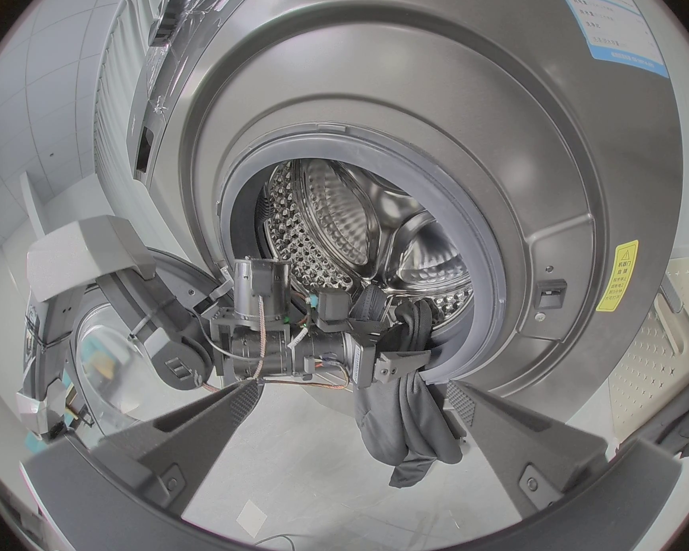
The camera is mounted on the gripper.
(1) depth check: point column 485, row 198 beyond point column 265, row 292? (Y/N)
Solution: N
(2) Which object lies further away from the lens, point column 433, row 384 or point column 471, row 176?
Solution: Point column 433, row 384
(3) For this image, determine the depth of point column 279, row 368. Give it in cm. No need to be exact.
Solution: 18 centimetres
(4) If you measured from the camera, would point column 253, row 166 or point column 181, row 281 be closer?
Solution: Point column 253, row 166
(5) Find the real distance, not the image one, between point column 279, row 368 and point column 485, row 198. Give it in cm. No need to be exact.
Solution: 21 centimetres
